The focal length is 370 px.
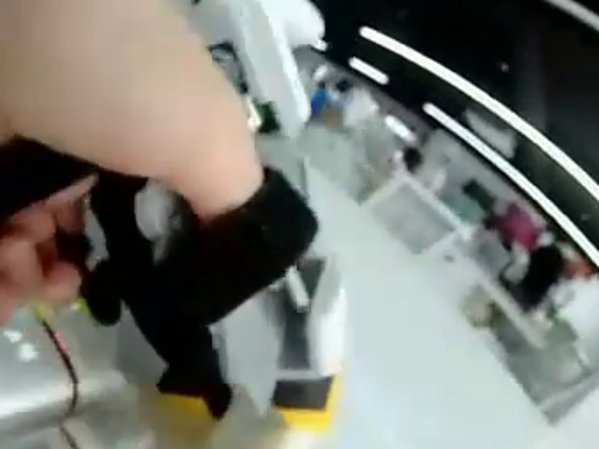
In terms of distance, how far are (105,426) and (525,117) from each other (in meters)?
5.07

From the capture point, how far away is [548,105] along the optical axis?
3.37m

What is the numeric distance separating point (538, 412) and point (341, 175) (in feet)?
7.15

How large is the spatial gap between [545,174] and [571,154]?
2.620 feet

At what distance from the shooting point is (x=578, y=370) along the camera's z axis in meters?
1.34

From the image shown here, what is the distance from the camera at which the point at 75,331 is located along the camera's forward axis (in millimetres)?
156

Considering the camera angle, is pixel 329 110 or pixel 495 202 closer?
pixel 329 110

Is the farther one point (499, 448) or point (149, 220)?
point (499, 448)

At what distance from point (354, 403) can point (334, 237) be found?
35.3 cm

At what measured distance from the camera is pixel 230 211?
8.1cm

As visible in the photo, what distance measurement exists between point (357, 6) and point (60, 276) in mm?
5562

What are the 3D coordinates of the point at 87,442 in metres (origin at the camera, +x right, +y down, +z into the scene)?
(-0.078, 0.079, 0.105)

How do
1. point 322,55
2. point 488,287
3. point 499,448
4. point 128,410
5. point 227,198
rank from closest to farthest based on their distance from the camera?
point 227,198, point 128,410, point 499,448, point 488,287, point 322,55

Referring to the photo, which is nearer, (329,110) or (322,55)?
(329,110)

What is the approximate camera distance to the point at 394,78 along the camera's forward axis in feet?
15.97

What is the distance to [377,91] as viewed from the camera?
499.3 cm

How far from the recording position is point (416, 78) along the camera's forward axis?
15.634ft

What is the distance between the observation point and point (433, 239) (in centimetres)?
172.5

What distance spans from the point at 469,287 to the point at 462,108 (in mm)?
3588

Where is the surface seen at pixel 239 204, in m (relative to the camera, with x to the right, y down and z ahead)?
(-0.013, -0.005, 0.081)

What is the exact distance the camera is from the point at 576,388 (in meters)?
1.27

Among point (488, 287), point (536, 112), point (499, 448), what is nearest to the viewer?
point (499, 448)

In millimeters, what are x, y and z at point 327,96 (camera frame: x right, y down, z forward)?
(242, -1048, 2928)
